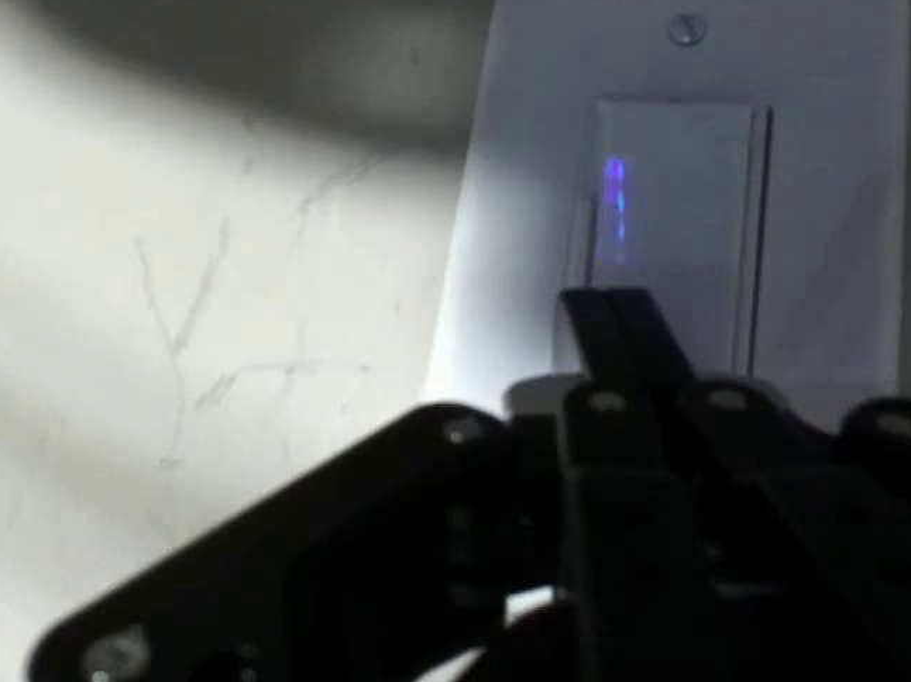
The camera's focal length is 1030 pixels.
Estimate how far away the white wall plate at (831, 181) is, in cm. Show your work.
True size ≈ 8.1 cm
Edge pixels: (462, 187), (904, 207)
Size in pixels = √((904 − 462)² + (207 − 187)²) = 442 px
Depth = focal length × true size / size in pixels = 1030 × 8.1 / 442 = 18.9 cm
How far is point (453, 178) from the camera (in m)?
0.207
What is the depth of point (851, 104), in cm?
19.0
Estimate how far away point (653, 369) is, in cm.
14.0
